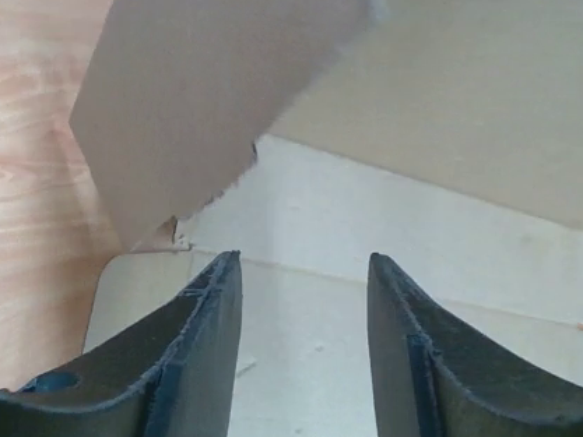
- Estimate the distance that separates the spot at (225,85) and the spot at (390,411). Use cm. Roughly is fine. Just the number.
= 7
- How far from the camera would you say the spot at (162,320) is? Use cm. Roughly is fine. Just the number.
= 10
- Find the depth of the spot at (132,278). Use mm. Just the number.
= 257
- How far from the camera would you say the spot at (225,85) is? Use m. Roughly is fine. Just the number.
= 0.12
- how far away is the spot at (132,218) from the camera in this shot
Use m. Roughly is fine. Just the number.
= 0.21
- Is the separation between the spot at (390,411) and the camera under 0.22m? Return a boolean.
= true
